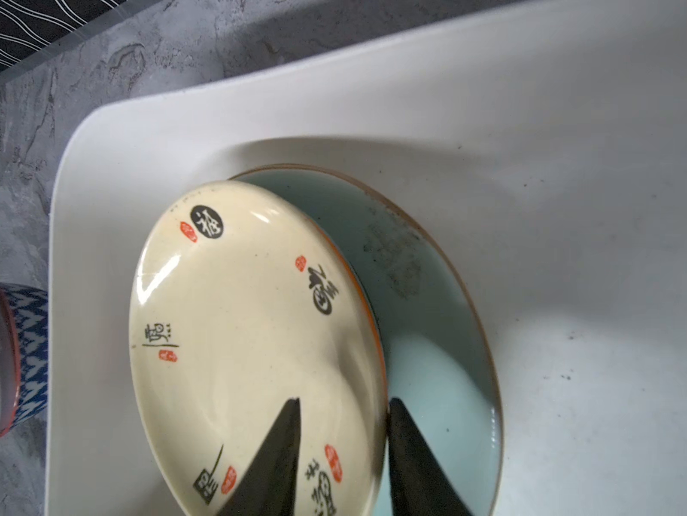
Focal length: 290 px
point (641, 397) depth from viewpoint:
4.3 inches
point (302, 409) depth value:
4.6 inches
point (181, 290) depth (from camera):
5.5 inches
